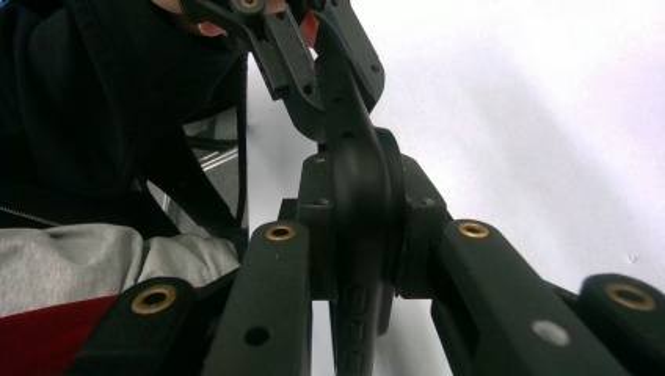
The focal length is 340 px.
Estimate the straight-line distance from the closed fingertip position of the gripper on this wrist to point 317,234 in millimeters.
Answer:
37

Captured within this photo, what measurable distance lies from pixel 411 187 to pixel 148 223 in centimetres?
40.3

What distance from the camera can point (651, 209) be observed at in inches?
7.72

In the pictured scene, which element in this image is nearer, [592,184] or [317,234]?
[317,234]

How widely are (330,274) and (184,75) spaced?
9.12 inches

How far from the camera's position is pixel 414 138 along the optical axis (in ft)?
0.951

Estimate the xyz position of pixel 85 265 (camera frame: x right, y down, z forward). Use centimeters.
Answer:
(-20.1, 6.4, 27.6)

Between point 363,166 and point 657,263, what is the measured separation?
0.205 meters

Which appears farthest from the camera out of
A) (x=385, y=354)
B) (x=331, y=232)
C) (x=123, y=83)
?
(x=123, y=83)

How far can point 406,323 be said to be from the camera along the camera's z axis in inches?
8.51

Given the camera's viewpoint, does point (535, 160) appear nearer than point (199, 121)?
Yes

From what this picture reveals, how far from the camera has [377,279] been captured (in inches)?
3.12

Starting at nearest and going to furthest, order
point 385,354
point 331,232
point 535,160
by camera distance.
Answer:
point 331,232 < point 385,354 < point 535,160

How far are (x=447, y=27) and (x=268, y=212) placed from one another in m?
0.258

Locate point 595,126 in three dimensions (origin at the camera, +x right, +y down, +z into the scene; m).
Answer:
(0.182, -0.043, 0.234)

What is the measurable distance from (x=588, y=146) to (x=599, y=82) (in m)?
0.060

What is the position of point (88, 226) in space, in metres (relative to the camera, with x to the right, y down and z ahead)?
(-0.225, 0.036, 0.313)

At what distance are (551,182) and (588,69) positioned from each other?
105 mm

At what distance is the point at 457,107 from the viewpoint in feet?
0.947

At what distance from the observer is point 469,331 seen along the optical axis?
62 millimetres

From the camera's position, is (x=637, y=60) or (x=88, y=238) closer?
(x=637, y=60)

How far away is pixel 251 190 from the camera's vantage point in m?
0.336

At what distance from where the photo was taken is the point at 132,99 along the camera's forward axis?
27.3 cm

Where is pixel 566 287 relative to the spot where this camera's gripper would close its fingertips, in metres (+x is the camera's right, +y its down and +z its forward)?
(0.125, 0.050, 0.080)

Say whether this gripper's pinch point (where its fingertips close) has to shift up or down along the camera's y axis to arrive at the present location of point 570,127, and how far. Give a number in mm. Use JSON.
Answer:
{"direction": "up", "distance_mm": 49}

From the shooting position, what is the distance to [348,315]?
0.086 m

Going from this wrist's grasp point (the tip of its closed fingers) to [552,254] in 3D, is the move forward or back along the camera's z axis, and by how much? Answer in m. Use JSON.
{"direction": "forward", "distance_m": 0.091}
